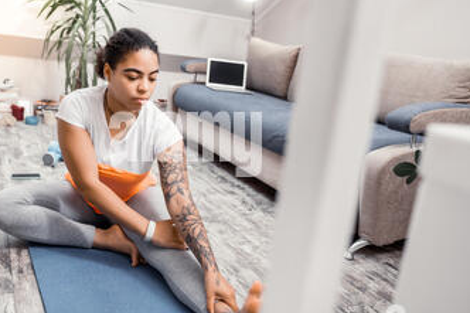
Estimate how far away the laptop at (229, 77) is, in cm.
362.1
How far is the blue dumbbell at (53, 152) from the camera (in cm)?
248.2
